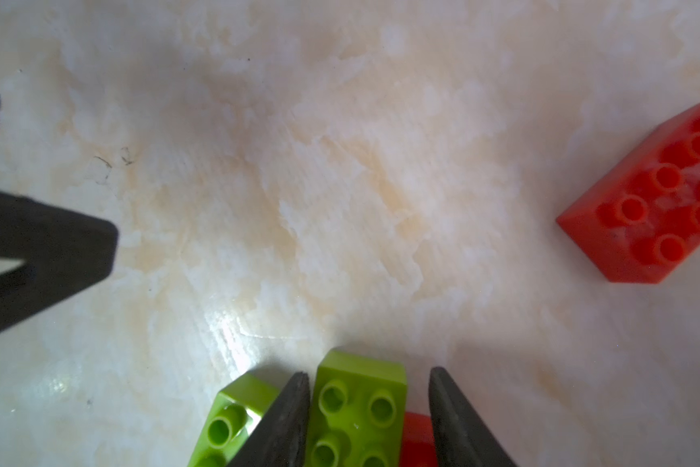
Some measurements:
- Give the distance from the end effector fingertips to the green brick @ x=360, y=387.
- 0.7 centimetres
